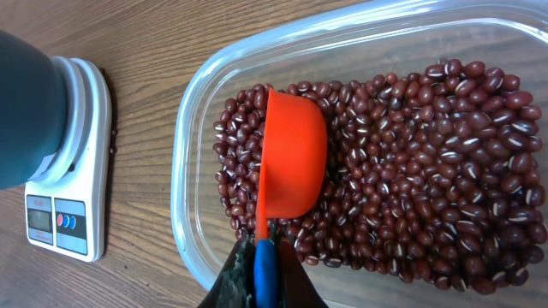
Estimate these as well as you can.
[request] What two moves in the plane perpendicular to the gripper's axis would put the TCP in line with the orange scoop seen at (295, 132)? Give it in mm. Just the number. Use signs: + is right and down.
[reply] 10, -31
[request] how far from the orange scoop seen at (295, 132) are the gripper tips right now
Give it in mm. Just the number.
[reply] 50
